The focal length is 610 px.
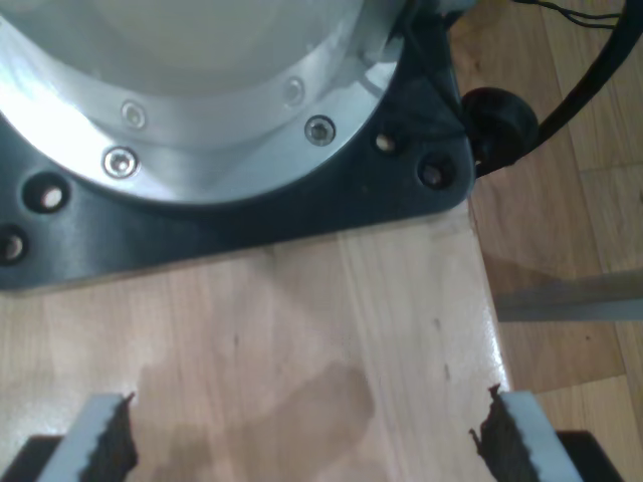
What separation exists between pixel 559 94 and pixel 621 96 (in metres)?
0.095

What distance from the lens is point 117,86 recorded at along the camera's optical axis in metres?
0.131

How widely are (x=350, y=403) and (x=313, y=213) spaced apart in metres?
0.055

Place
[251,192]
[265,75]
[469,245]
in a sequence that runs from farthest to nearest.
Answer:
1. [469,245]
2. [251,192]
3. [265,75]

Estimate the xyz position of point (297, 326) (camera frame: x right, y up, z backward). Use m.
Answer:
(-0.007, -0.023, -0.176)

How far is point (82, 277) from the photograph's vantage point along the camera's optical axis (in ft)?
0.547

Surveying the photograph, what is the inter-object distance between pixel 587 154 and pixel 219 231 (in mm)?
929

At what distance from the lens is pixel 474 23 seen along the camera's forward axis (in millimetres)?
1009

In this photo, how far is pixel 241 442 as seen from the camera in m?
0.171

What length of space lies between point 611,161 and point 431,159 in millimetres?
906

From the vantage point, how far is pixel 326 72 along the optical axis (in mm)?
158

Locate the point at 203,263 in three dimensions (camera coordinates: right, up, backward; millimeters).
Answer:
(-34, -5, -175)

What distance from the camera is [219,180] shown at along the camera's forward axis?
0.536ft

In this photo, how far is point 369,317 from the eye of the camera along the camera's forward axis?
17.9 cm

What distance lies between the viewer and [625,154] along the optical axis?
981mm

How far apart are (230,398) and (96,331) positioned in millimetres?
41

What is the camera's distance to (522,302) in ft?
2.852

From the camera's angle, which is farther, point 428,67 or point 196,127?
point 428,67

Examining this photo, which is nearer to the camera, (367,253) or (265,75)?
(265,75)

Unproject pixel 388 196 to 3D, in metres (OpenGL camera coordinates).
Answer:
(0.019, 0.014, -0.179)

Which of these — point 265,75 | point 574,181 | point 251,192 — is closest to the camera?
point 265,75

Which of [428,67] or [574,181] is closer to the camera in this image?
[428,67]
